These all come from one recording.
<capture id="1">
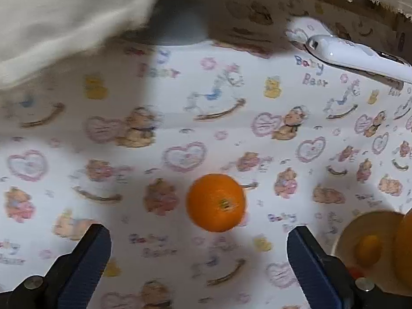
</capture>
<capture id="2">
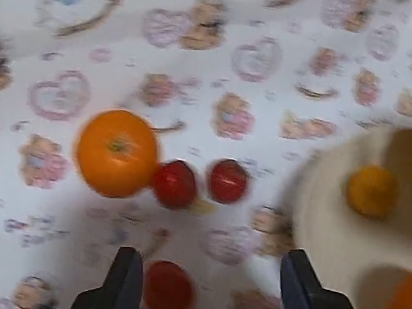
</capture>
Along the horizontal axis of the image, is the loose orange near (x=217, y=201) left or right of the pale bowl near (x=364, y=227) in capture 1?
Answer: left
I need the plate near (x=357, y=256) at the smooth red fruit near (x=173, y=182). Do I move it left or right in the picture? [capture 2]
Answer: left
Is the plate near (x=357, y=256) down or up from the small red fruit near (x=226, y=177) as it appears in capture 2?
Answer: down
